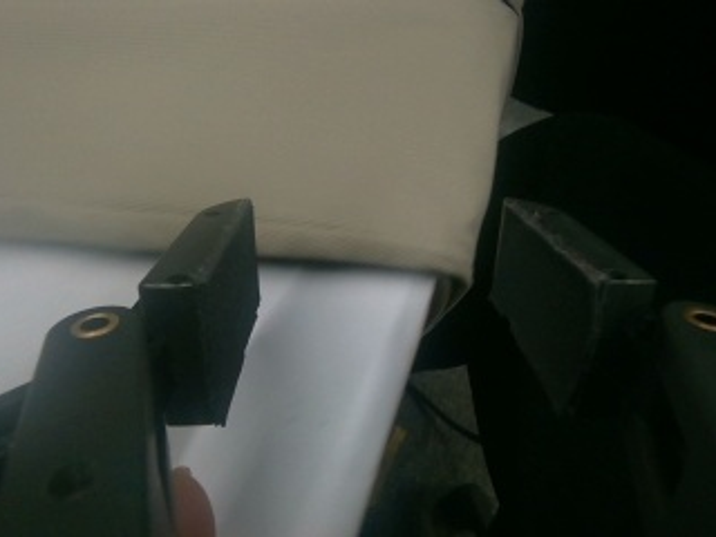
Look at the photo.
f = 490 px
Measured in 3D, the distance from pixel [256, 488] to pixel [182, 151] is 4 inches.
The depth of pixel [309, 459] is 4 inches.
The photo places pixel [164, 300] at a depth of 3 inches.
